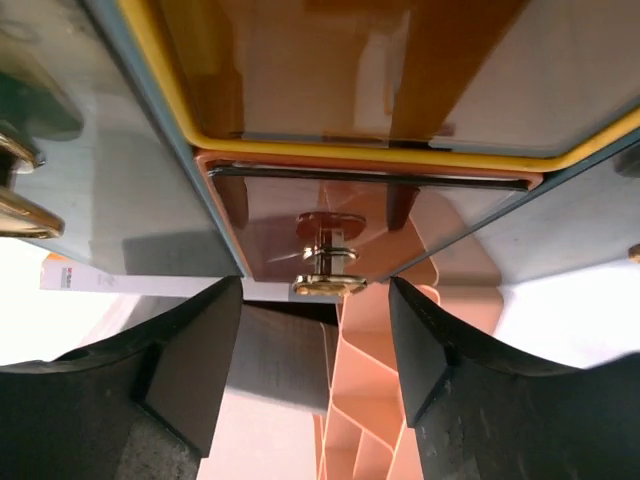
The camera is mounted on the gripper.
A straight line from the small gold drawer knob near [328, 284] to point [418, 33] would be 11.0 cm long.
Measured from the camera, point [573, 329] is 18.6 cm away.
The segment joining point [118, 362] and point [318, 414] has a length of 36.6 cm.
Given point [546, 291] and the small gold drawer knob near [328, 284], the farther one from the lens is point [546, 291].
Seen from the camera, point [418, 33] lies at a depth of 4.7 cm.
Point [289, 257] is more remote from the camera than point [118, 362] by 9.4 cm.
